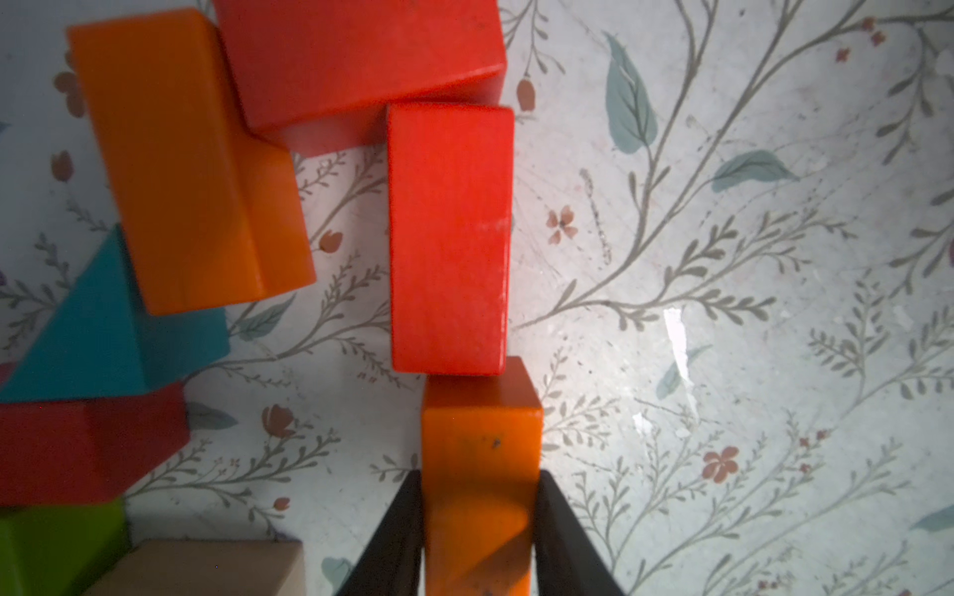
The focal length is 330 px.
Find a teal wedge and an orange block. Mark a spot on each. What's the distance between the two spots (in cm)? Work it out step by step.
Teal wedge: pixel (103, 330), depth ≈ 8.0 cm
Orange block: pixel (480, 438), depth ≈ 8.0 cm
Gap in the image plane ≈ 9.4 cm
Depth gap = 8.0 - 8.0 = 0.0 cm
Distance = sqrt(gap in the image plane^2 + depth gap^2) = sqrt(9.4^2 + 0.0^2) = 9.4 cm
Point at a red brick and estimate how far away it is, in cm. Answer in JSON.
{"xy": [448, 238], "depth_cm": 7.9}
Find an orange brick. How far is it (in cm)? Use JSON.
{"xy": [191, 171], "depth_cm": 7.5}
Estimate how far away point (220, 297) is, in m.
0.079
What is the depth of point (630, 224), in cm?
10.7
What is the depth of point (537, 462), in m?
0.083
